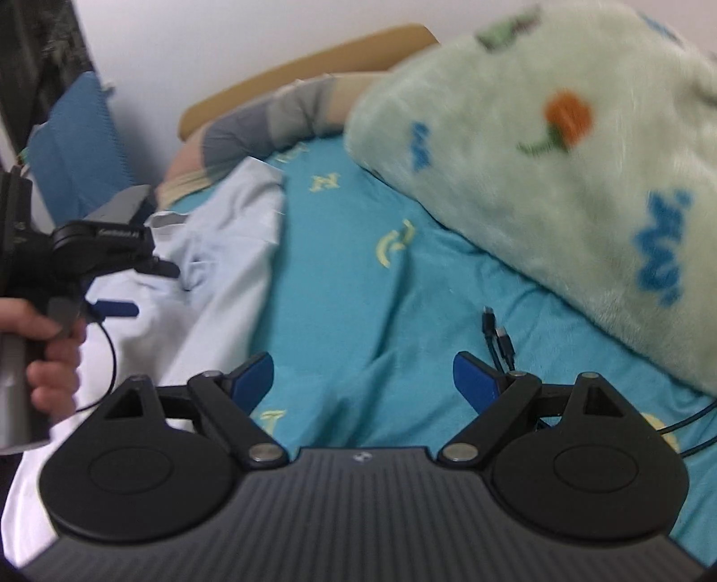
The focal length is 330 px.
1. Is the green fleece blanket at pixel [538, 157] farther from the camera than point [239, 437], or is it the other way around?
The green fleece blanket at pixel [538, 157].
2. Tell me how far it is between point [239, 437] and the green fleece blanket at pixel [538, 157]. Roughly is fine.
Approximately 23 cm.
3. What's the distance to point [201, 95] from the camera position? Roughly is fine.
Approximately 92 cm.
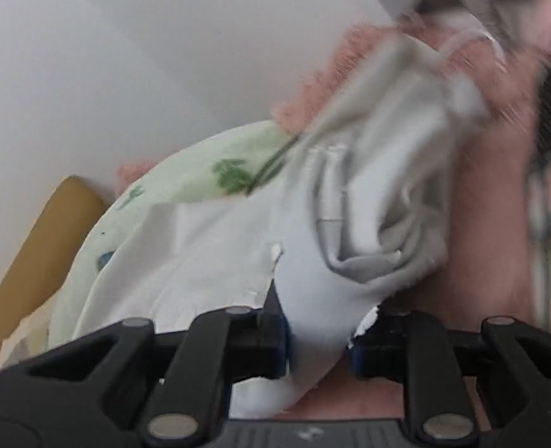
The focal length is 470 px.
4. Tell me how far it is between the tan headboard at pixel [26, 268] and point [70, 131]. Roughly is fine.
Approximately 38 cm.
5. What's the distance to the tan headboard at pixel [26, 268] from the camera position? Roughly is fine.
Approximately 109 cm.
